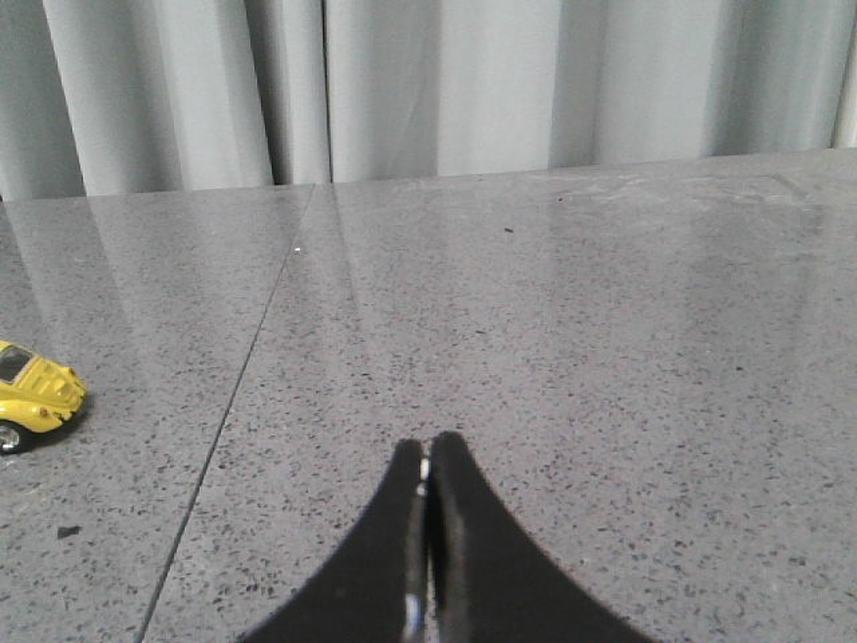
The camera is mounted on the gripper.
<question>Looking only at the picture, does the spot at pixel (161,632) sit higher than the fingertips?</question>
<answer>no</answer>
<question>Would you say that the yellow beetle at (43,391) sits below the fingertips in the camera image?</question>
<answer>no</answer>
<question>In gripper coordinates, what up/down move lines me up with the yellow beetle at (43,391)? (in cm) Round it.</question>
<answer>6 down</answer>
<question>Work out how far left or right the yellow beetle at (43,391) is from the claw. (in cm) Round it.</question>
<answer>16 left</answer>
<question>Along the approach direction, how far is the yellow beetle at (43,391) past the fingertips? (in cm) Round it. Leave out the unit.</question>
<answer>15</answer>
